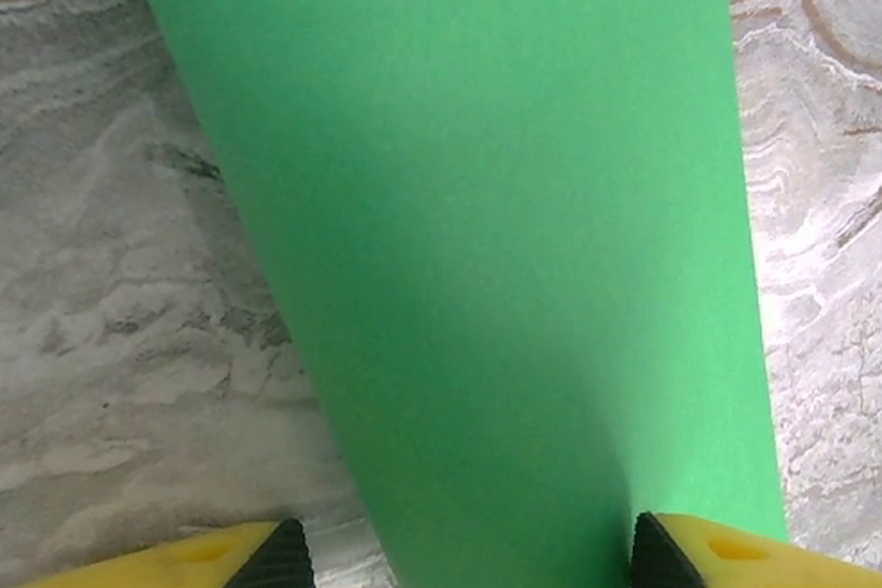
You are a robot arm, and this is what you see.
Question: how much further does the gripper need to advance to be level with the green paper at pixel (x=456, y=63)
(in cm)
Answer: About 1.2 centimetres along the axis.

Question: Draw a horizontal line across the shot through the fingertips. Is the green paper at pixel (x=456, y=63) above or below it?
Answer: In the shot, the green paper at pixel (x=456, y=63) is above the fingertips.

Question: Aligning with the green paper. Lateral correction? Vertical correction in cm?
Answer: Slide 0.1 centimetres left and 6.1 centimetres up.

